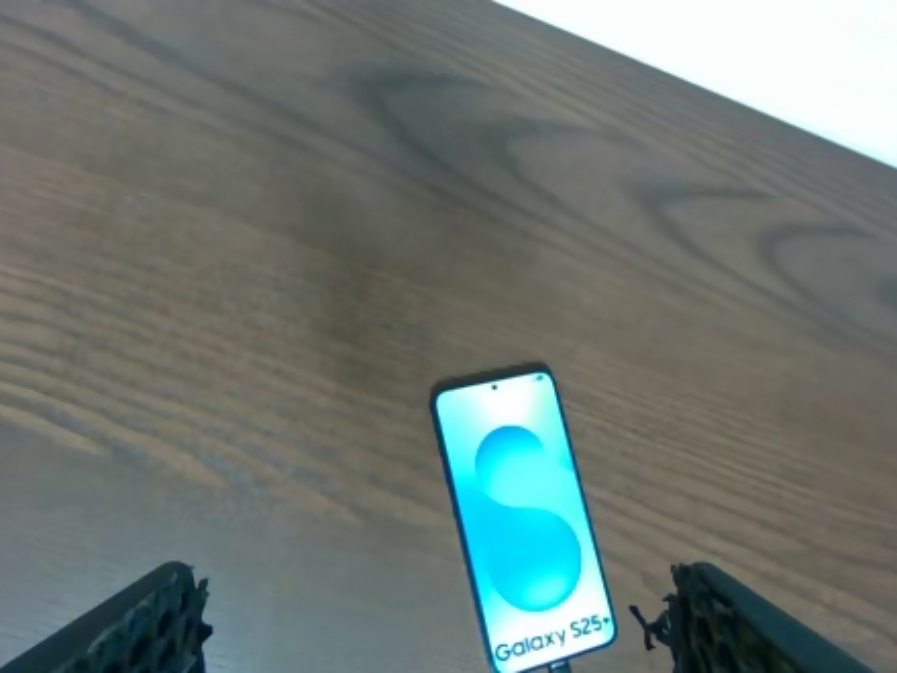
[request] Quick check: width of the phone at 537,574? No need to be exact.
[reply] 7 centimeters.
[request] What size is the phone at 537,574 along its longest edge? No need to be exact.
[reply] 16 centimeters.
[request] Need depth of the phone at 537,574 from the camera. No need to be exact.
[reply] 36 centimeters.
